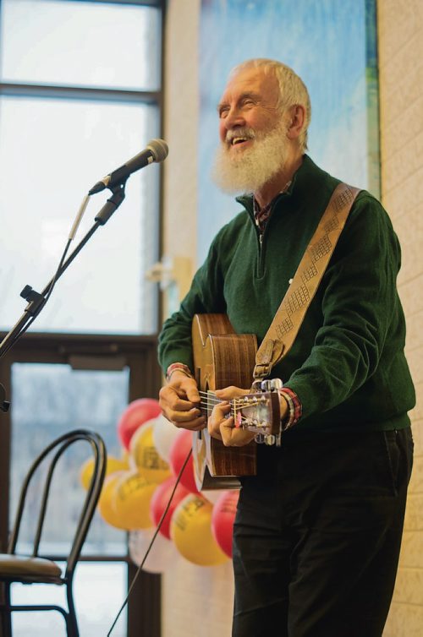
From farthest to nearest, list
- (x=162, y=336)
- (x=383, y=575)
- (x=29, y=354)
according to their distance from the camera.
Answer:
(x=29, y=354) > (x=162, y=336) > (x=383, y=575)

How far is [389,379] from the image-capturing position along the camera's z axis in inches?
117

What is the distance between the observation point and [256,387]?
299 cm

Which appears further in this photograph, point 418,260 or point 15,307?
point 15,307

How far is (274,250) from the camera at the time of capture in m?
3.34

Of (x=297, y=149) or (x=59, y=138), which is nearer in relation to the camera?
(x=297, y=149)

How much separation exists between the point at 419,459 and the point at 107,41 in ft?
22.6

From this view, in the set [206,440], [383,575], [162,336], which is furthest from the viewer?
[162,336]

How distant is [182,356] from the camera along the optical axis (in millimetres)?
3873

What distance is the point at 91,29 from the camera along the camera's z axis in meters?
10.4

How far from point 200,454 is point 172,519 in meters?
2.57

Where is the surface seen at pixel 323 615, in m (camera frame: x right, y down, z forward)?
(0.20, 0.52, 2.84)

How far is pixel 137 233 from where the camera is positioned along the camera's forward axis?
10.0 meters

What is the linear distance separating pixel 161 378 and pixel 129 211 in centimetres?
123

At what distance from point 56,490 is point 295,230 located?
6032 mm

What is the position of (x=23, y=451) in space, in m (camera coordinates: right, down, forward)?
(-1.06, 0.75, 9.14)

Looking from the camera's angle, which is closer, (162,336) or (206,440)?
(206,440)

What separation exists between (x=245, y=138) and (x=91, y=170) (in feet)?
21.4

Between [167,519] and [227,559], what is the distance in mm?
334

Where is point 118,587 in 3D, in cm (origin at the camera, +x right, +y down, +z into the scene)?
(-51, 147, 891)

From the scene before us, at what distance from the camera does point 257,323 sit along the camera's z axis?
3.36 metres

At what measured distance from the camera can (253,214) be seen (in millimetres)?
3509

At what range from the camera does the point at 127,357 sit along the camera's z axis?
9538 mm
